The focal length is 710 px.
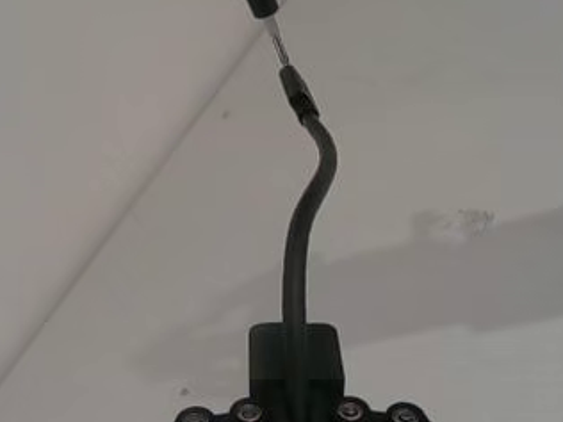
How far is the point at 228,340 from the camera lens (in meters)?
0.40

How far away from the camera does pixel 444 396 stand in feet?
0.99

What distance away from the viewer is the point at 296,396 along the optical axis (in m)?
0.14

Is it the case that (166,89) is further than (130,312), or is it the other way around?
(166,89)

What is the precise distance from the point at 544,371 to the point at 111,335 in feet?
0.94

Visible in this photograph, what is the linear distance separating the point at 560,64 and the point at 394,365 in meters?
0.22

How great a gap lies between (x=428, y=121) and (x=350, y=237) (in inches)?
3.82

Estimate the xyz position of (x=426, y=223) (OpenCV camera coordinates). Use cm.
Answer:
(7.9, 0.7, 38.6)

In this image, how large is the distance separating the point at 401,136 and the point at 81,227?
261 millimetres

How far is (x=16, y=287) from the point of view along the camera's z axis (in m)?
0.52

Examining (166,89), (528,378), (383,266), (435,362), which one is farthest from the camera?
(166,89)

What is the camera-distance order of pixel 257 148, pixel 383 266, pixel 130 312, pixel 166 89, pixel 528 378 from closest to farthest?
1. pixel 528 378
2. pixel 383 266
3. pixel 130 312
4. pixel 257 148
5. pixel 166 89

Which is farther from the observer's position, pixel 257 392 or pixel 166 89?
pixel 166 89

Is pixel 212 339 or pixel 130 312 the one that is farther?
pixel 130 312

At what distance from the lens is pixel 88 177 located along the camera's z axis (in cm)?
55.9

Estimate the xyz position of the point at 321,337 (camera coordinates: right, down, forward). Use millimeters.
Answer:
(9, 29, 159)

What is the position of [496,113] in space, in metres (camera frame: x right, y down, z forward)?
(0.126, -0.057, 0.425)

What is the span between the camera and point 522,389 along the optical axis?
0.28 m

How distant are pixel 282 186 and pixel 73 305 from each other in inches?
7.08

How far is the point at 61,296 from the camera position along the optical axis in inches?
21.37

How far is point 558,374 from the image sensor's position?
0.925 ft

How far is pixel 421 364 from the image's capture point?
32.0 centimetres

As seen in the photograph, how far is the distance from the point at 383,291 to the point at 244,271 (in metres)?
0.10
